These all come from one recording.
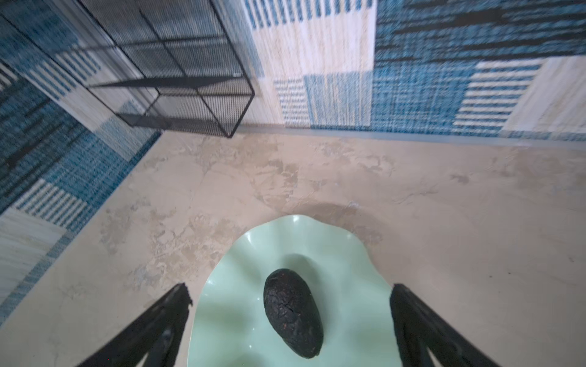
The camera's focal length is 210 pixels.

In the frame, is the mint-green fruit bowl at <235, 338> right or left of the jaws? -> left
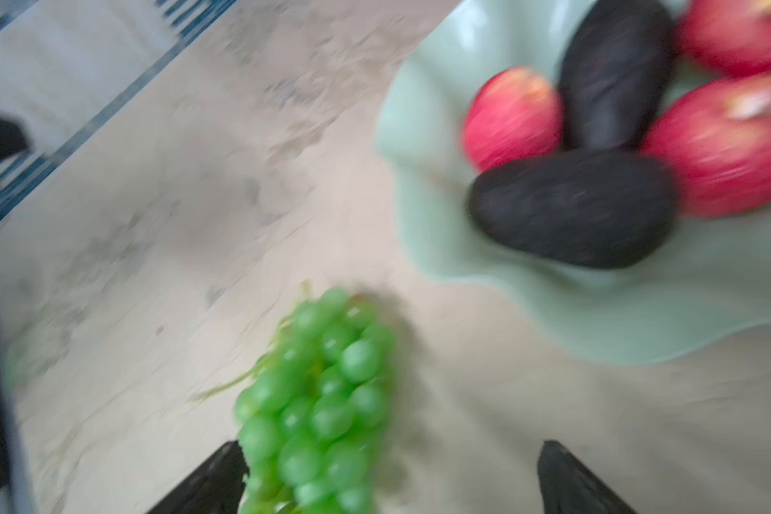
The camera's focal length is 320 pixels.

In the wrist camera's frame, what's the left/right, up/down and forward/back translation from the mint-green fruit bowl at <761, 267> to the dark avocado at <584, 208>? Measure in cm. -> left: 6.5 cm / up: 2.4 cm / forward: 1.0 cm
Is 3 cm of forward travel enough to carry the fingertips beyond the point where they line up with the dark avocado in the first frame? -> no
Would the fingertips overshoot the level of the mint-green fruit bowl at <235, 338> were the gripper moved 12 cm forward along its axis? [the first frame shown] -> yes
